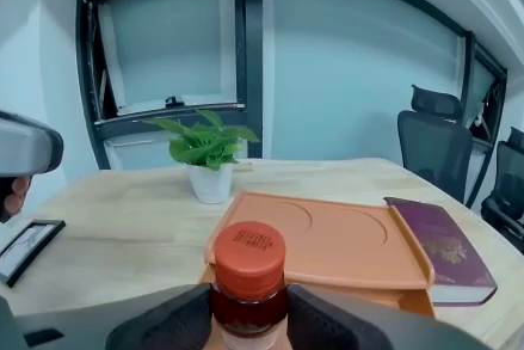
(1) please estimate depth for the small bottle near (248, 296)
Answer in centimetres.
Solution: Roughly 8.5 centimetres from the viewpoint.
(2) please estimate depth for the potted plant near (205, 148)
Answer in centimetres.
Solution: Roughly 31.4 centimetres from the viewpoint.
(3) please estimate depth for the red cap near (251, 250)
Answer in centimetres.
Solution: Roughly 8.6 centimetres from the viewpoint.
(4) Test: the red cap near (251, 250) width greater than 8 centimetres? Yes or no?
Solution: No
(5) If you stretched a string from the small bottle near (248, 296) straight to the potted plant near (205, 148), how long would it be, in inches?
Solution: I'd say 10.9 inches.
